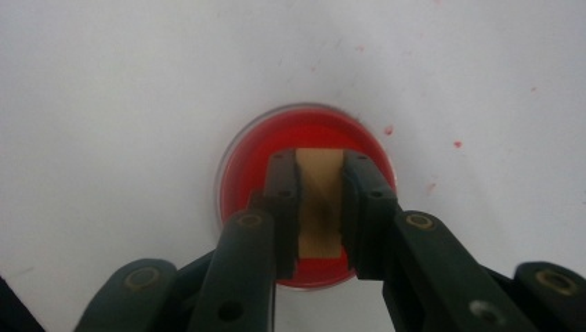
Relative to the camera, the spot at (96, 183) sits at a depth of 12.8 cm.
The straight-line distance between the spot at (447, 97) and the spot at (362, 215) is 11.1 cm.
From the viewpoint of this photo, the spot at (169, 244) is 13.4 cm away.
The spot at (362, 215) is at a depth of 7.7 cm.
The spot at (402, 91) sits 15.1 cm from the camera.
